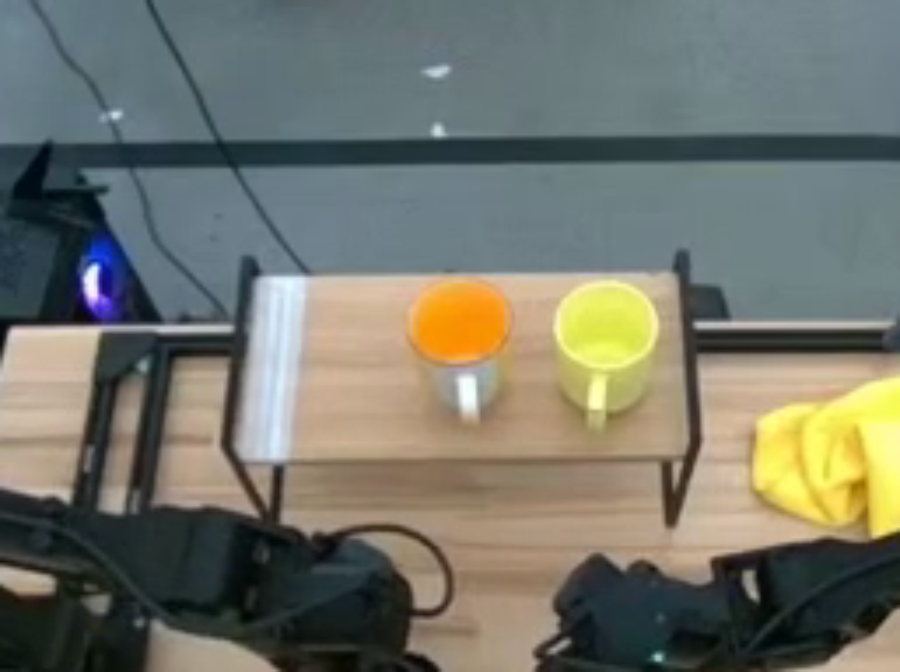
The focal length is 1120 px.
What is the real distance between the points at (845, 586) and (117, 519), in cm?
46.5
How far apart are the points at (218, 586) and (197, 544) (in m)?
0.030
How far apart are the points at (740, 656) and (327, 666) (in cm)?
30.5
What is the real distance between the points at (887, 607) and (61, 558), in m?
0.524
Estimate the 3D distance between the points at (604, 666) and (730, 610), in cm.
13.1
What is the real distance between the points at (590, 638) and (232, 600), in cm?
24.7
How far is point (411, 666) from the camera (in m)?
0.825
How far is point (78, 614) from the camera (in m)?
0.923
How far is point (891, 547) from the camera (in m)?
0.719
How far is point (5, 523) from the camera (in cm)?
67.3
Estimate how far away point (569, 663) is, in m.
0.844
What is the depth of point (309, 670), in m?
0.817
